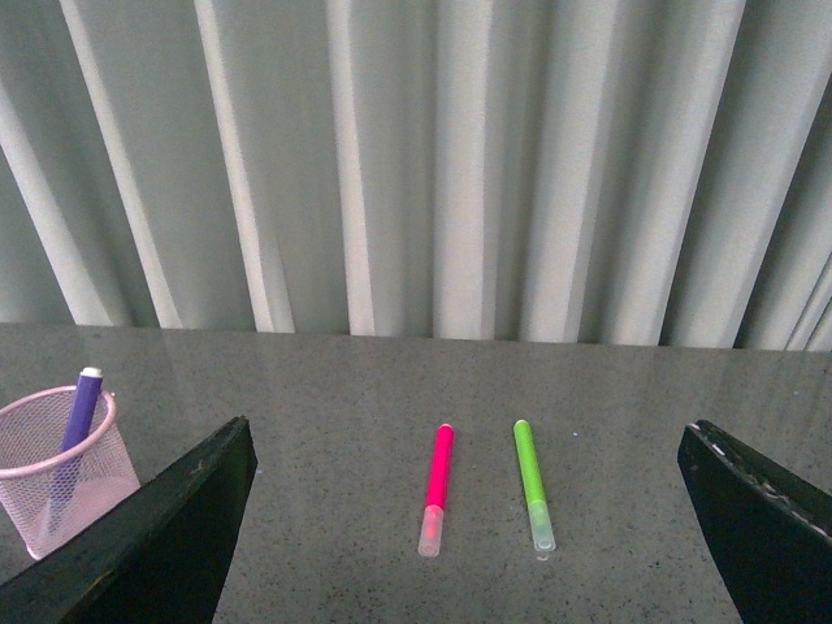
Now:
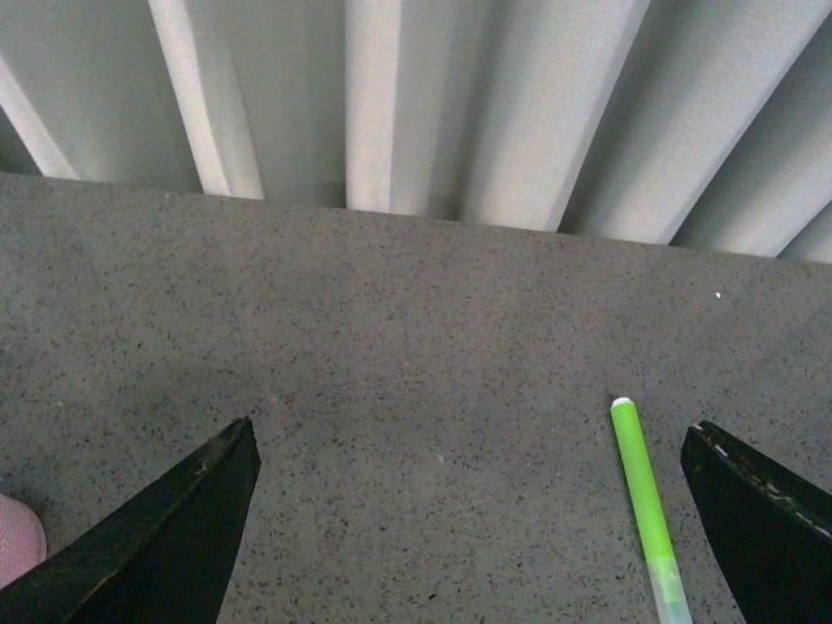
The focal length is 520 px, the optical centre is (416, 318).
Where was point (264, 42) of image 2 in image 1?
[296, 239]
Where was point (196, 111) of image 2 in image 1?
[256, 279]
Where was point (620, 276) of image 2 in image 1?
[533, 361]
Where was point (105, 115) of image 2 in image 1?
[203, 289]
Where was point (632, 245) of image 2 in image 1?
[545, 344]
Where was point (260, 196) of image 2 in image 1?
[292, 330]
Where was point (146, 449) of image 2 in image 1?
hidden
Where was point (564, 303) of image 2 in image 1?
[490, 377]
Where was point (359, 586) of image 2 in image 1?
[335, 520]
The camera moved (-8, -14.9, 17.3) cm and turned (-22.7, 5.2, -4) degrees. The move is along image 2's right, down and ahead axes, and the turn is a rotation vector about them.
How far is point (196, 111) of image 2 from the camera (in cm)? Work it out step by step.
In image 1: (256, 279)
Lens distortion: small
Without the rotation = (256, 279) rotated by (22.7, -5.2, 4) degrees = (190, 32)
Parallax in y = 32 - 111 = -79 px
Pixels from centre = 32 - 318 = -286 px
Depth = (focal length × move down - pixels from centre × move ahead) / parallax = (520 × (-14.9) - (-286) × 17.3) / (-79) = (-7748 - (-4947.8)) / (-79) = -2800.2 / (-79) = 35.4 cm
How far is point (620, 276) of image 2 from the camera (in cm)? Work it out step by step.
In image 1: (533, 361)
Lens distortion: small
Without the rotation = (533, 361) rotated by (22.7, -5.2, 4) degrees = (492, 157)
Parallax in x = 492 - 620 = -128 px
Pixels from centre = 492 - 416 = 76 px
Depth = (focal length × move right - pixels from centre × move ahead) / parallax = (520 × (-8) - 76 × 17.3) / (-128) = (-4160 - 1314.8) / (-128) = -5474.8 / (-128) = 42.8 cm
